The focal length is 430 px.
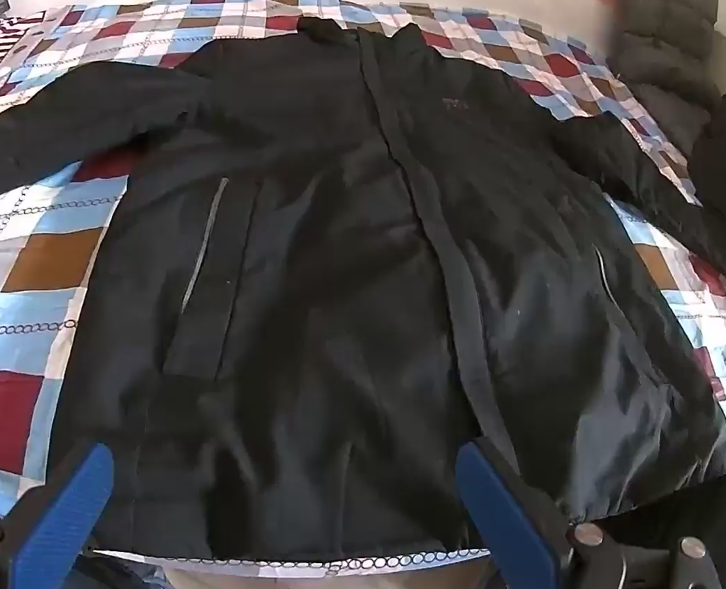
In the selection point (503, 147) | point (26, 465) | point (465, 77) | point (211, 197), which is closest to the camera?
point (26, 465)

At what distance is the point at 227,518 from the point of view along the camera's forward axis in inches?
7.06

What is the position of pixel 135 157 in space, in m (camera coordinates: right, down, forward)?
(-0.226, -0.146, 0.382)

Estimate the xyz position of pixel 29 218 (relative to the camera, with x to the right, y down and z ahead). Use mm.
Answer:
(-301, -76, 306)

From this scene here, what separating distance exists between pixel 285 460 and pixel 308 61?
48.4cm

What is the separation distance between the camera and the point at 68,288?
27.0 cm

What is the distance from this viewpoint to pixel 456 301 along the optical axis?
27.8cm

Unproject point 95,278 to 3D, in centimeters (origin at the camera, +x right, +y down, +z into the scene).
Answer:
(-17.3, -1.2, 24.4)

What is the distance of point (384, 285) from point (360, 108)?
0.267 m

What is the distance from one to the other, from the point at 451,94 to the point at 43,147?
49.3cm

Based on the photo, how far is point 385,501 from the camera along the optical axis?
19.6 cm

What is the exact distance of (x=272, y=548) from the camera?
0.575 feet

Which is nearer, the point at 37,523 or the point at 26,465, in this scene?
the point at 37,523

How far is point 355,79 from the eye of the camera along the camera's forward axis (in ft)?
1.625

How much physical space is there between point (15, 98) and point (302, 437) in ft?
2.111

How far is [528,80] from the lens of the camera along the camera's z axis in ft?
2.380

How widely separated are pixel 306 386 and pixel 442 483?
0.090m

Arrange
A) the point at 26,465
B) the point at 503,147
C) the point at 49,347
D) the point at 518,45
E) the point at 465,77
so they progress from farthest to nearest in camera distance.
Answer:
1. the point at 518,45
2. the point at 465,77
3. the point at 503,147
4. the point at 49,347
5. the point at 26,465

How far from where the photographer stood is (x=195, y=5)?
2.214ft

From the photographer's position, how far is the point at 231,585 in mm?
483

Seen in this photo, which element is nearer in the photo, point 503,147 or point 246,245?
point 246,245

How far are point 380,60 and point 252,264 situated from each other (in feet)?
1.328
